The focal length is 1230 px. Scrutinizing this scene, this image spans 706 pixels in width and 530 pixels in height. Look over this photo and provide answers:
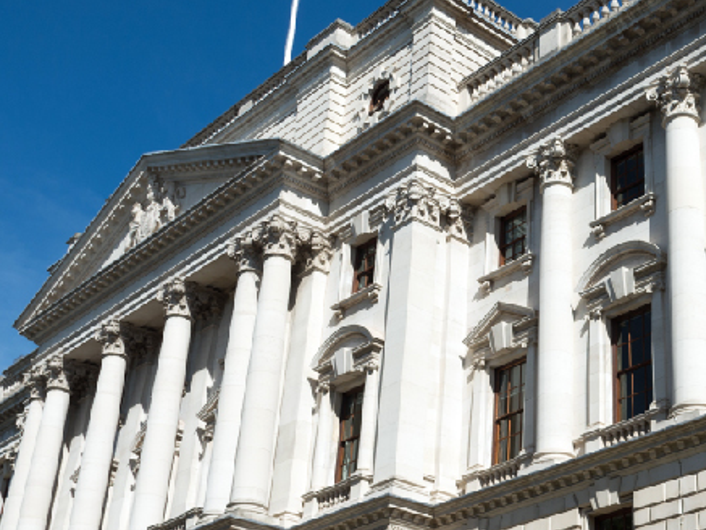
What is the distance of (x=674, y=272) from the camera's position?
2511cm

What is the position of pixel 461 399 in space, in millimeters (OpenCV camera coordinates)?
(2678, 3341, 30673)

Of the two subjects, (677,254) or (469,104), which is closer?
(677,254)

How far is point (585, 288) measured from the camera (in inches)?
1105

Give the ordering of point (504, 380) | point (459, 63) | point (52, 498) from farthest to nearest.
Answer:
point (52, 498), point (459, 63), point (504, 380)

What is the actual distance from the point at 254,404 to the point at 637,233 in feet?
38.9

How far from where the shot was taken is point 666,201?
2672 centimetres

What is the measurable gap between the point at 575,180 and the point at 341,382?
8.35 meters

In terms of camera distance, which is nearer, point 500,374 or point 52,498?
point 500,374

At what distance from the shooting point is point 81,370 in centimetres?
4653

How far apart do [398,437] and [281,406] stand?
5.78m

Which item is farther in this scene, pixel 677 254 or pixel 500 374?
pixel 500 374

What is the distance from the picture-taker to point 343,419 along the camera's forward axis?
33.4 m

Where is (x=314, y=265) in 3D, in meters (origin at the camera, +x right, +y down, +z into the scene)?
(-1.04, 0.02, 35.67)

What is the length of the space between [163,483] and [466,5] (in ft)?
54.2

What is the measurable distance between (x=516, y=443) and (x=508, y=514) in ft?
7.87

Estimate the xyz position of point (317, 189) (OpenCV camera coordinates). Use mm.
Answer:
(-986, -2197, 36744)

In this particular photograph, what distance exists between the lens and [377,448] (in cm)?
3014

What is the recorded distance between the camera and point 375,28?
38.7 m

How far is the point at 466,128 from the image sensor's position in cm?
3300

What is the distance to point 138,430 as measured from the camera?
42028mm

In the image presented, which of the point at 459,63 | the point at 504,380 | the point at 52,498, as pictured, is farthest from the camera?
the point at 52,498

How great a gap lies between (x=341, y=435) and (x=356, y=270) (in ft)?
15.6
